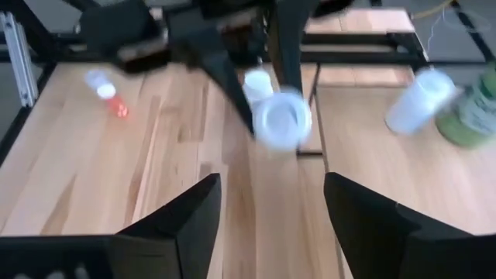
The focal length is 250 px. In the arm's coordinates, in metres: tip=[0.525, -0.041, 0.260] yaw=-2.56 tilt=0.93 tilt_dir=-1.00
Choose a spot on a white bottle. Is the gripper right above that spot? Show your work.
White bottle: pixel (431, 91)
Spot straight below the gripper: (260, 261)
Gap right in the picture ≈ 0.138 m
Gap up in the picture ≈ 0.102 m
Picture right, in the arm's axes = (cos(yaw), sin(yaw)) = (cos(-2.56), sin(-2.56)) = (-0.836, -0.549)
Picture up, in the arm's axes = (-sin(yaw), cos(yaw)) = (0.549, -0.836)
Move = gap right × picture right + gap up × picture up = 0.138 × (-0.836, -0.549) + 0.102 × (0.549, -0.836) = (-0.059, -0.161) m
New position = tip + move = (0.525, -0.041) + (-0.059, -0.161) = (0.466, -0.202) m
Distance to move = √((-0.059)² + (-0.161)²) = 0.171 m
Lined up (within 0.02 m)? 0.171 ≥ 0.02, so no
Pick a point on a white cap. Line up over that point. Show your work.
White cap: pixel (283, 115)
Spot straight below the gripper: (260, 261)
Gap right in the picture ≈ 0.007 m
Gap up in the picture ≈ 0.048 m
Picture right, in the arm's axes = (cos(yaw), sin(yaw)) = (cos(-2.56), sin(-2.56)) = (-0.836, -0.549)
Picture up, in the arm's axes = (-sin(yaw), cos(yaw)) = (0.549, -0.836)
Move = gap right × picture right + gap up × picture up = 0.007 × (-0.836, -0.549) + 0.048 × (0.549, -0.836) = (0.021, -0.044) m
New position = tip + move = (0.525, -0.041) + (0.021, -0.044) = (0.546, -0.085) m
Distance to move = √(0.021² + (-0.044)²) = 0.049 m
Lined up already (within 0.02 m)? 0.049 ≥ 0.02, so no
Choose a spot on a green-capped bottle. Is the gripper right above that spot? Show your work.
Green-capped bottle: pixel (466, 124)
Spot straight below the gripper: (260, 261)
Gap right in the picture ≈ 0.184 m
Gap up in the picture ≈ 0.091 m
Picture right, in the arm's axes = (cos(yaw), sin(yaw)) = (cos(-2.56), sin(-2.56)) = (-0.836, -0.549)
Picture up, in the arm's axes = (-sin(yaw), cos(yaw)) = (0.549, -0.836)
Move = gap right × picture right + gap up × picture up = 0.184 × (-0.836, -0.549) + 0.091 × (0.549, -0.836) = (-0.104, -0.177) m
New position = tip + move = (0.525, -0.041) + (-0.104, -0.177) = (0.421, -0.218) m
Distance to move = √((-0.104)² + (-0.177)²) = 0.205 m
Lined up (within 0.02 m)? 0.205 ≥ 0.02, so no
